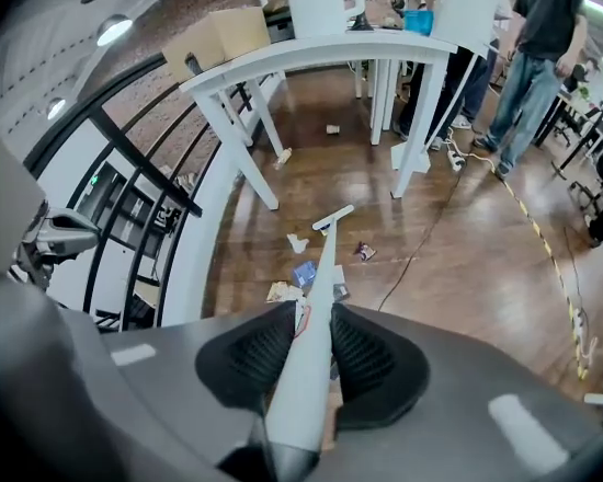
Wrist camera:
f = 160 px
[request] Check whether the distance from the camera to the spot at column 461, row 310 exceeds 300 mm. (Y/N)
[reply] Y
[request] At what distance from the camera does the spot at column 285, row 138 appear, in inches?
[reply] approx. 50.1 in
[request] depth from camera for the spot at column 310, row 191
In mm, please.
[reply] approx. 984 mm
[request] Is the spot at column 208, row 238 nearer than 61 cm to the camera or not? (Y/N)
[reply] N
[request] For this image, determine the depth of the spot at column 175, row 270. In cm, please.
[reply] approx. 78.6 cm
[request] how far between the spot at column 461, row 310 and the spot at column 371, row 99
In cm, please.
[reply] approx. 202.6 cm
